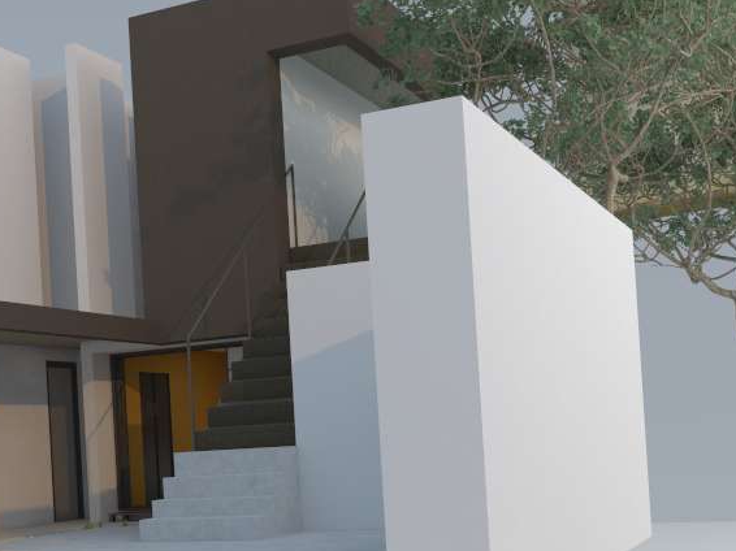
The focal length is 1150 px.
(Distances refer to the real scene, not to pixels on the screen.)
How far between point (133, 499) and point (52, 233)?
370 cm

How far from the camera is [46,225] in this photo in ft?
49.6

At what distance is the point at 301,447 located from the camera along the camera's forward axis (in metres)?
9.76

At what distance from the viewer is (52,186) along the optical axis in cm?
1514

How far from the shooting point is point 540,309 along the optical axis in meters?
6.16

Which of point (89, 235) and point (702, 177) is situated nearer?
point (89, 235)

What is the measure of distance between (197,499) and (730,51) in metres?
7.26

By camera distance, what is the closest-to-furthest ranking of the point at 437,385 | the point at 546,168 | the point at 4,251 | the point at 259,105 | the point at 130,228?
1. the point at 437,385
2. the point at 546,168
3. the point at 259,105
4. the point at 4,251
5. the point at 130,228

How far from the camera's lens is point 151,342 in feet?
42.1

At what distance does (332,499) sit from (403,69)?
4898mm

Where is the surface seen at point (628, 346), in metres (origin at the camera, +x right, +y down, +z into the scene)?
(1.91, 0.52, 8.50)

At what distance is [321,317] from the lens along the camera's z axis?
9813mm

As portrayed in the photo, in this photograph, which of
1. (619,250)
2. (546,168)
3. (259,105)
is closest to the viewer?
(546,168)

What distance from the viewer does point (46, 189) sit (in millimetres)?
15169

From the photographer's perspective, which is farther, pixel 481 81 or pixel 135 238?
pixel 135 238

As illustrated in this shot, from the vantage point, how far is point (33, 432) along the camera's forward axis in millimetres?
13689

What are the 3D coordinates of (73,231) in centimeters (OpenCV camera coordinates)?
(-382, -57, 1493)

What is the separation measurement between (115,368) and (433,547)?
31.4 feet

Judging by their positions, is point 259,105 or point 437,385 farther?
point 259,105

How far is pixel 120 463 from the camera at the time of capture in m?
13.8

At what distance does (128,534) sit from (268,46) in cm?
554

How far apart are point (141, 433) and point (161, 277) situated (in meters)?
2.47

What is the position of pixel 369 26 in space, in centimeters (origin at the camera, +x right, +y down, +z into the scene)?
(1, -245, 1183)
